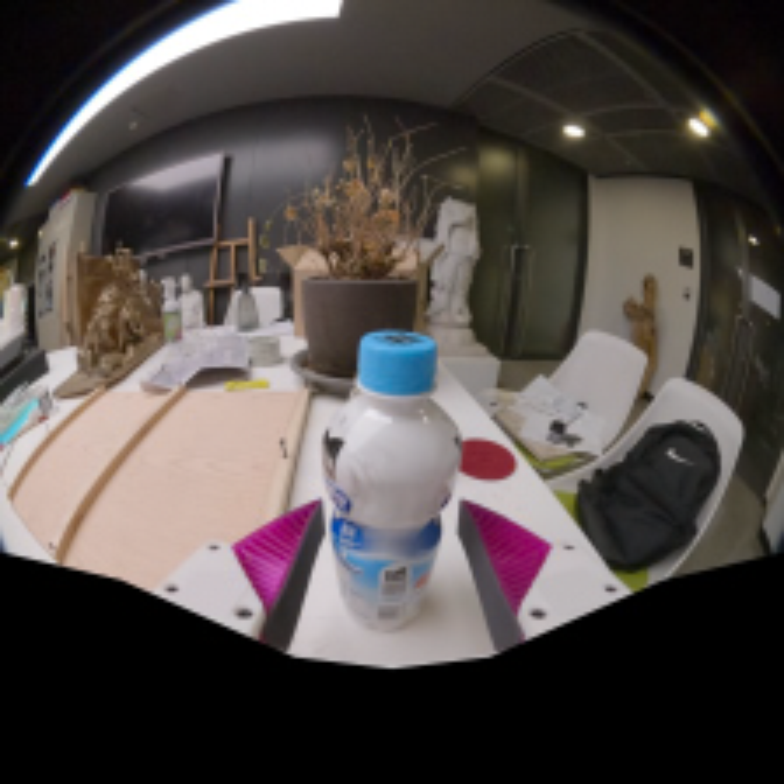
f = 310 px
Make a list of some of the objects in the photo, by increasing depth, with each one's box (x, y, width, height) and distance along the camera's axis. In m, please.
1. white bottle with blue cap: [322, 332, 140, 298]; 0.111 m
2. red round coaster: [462, 438, 56, 42]; 0.386 m
3. cardboard box: [276, 245, 154, 95]; 0.853 m
4. white chair: [550, 329, 98, 119]; 1.016 m
5. white chair: [224, 287, 60, 42]; 1.745 m
6. white statue: [178, 273, 28, 56]; 1.992 m
7. wooden easel: [203, 217, 59, 109]; 2.129 m
8. brown figurine sculpture: [623, 273, 35, 123]; 2.199 m
9. white statue: [424, 196, 62, 161]; 2.272 m

